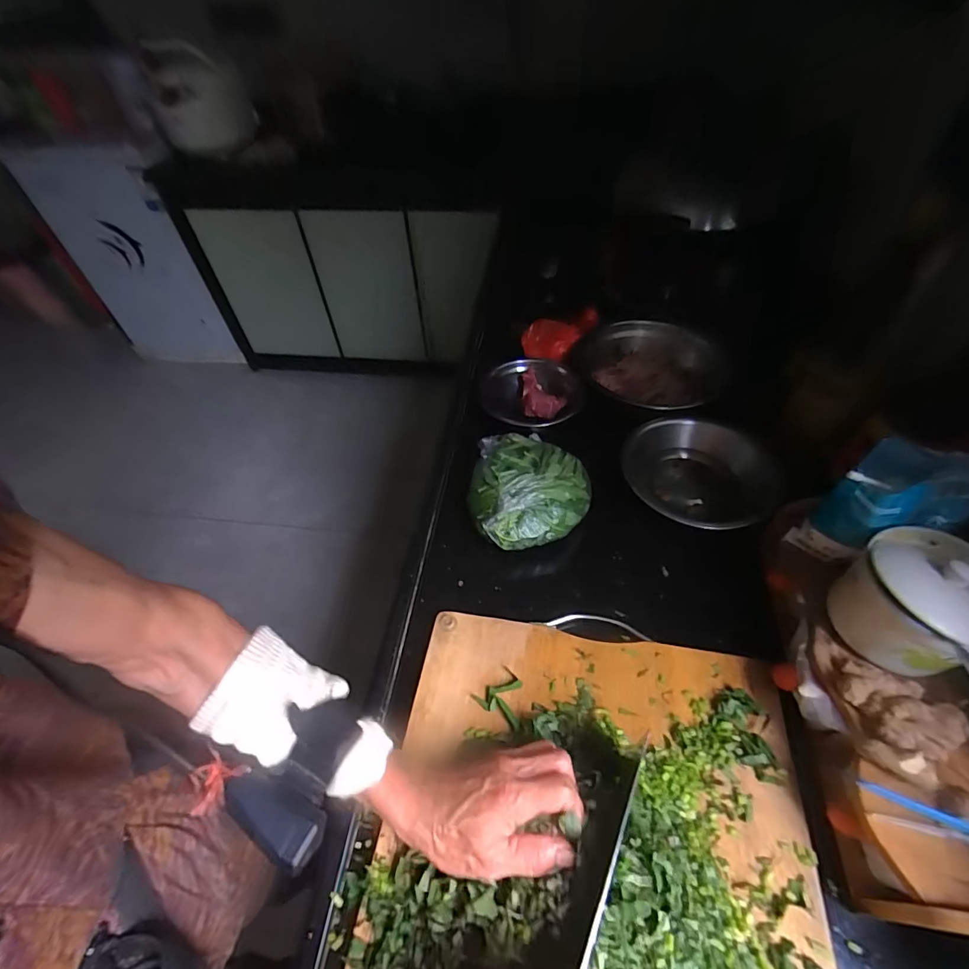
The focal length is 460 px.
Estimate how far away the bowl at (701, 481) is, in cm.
57.4
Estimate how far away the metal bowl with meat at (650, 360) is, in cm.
68.8
